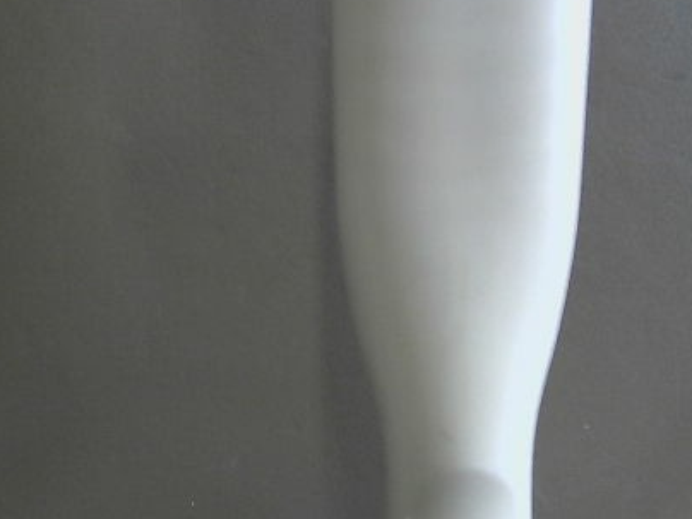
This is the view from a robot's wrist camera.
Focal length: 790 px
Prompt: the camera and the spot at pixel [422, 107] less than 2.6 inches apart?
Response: No

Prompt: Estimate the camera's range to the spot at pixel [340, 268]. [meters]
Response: 0.245 meters

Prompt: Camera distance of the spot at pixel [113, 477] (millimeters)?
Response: 259 millimeters

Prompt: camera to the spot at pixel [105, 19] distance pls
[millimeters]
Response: 231 millimeters

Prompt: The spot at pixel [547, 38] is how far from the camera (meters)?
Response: 0.133 meters

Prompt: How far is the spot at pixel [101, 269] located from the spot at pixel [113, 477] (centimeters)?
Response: 6.7 centimeters

